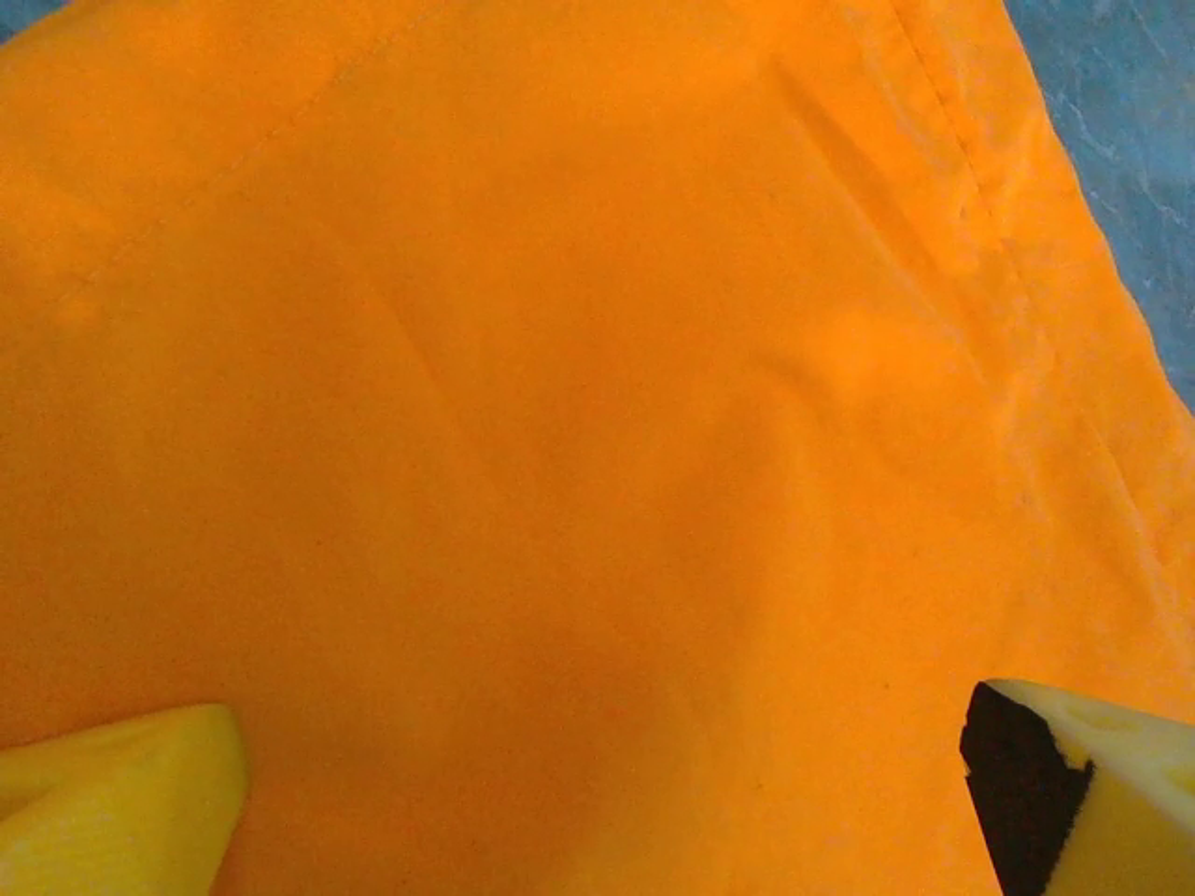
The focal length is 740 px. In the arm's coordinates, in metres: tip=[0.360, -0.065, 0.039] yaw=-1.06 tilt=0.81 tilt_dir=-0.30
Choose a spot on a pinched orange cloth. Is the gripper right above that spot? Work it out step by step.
Pinched orange cloth: at (583, 409)
Where the gripper would land: (491, 680)
Error right in the picture ≈ 0.021 m
Error up in the picture ≈ 0.044 m
Picture right, in the arm's axes = (cos(yaw), sin(yaw)) = (cos(-1.06), sin(-1.06)) = (0.489, -0.872)
Picture up, in the arm's axes = (-sin(yaw), cos(yaw)) = (0.872, 0.489)
Move = error right × picture right + error up × picture up = 0.021 × (0.489, -0.872) + 0.044 × (0.872, 0.489) = (0.049, 0.003) m
Target = tip + move = (0.360, -0.065) + (0.049, 0.003) = (0.409, -0.062) m
Length of the move = √(0.049² + 0.003²) = 0.049 m
Lined up (within 0.02 m)? 0.049 ≥ 0.02, so no
